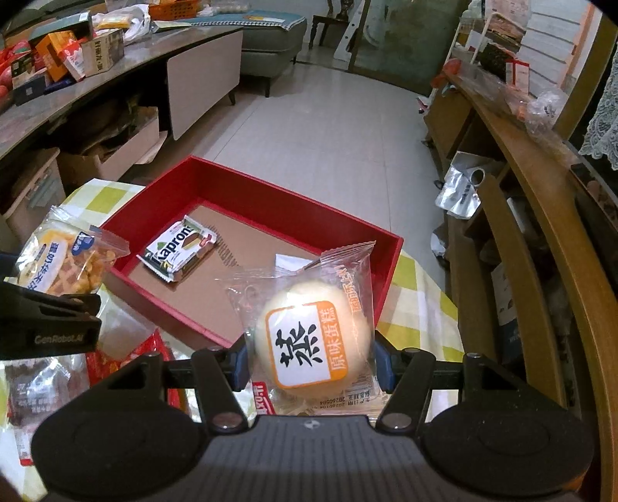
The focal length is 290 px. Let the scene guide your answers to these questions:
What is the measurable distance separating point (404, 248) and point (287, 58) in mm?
1203

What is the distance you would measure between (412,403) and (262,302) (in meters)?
0.075

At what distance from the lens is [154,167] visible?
0.778 meters

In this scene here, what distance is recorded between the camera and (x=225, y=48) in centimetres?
78.5

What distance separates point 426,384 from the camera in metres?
0.070

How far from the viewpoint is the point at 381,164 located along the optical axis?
3.220 feet

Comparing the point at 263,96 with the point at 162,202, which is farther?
the point at 263,96

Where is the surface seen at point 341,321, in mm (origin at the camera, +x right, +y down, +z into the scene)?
(12, 21, 111)

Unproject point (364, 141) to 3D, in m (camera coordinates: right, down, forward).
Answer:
(0.213, -0.508, 1.072)

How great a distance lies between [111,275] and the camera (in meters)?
0.212

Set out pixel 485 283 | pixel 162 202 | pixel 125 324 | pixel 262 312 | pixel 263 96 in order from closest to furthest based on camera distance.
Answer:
pixel 262 312
pixel 125 324
pixel 162 202
pixel 485 283
pixel 263 96

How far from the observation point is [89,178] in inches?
18.43

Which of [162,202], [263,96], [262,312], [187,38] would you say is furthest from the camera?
[263,96]

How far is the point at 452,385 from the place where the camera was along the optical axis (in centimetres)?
7.9

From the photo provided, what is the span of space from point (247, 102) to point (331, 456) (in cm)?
139.2

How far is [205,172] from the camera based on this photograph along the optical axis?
1.066ft

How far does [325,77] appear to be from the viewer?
1.608 m

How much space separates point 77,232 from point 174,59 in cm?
65.9

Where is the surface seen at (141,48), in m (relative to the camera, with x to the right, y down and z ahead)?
(-0.489, -0.630, 0.530)

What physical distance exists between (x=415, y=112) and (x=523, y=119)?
105.6 centimetres

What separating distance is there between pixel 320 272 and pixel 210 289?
0.633 feet

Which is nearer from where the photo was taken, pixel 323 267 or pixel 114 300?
pixel 323 267

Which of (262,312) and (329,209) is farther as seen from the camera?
(329,209)
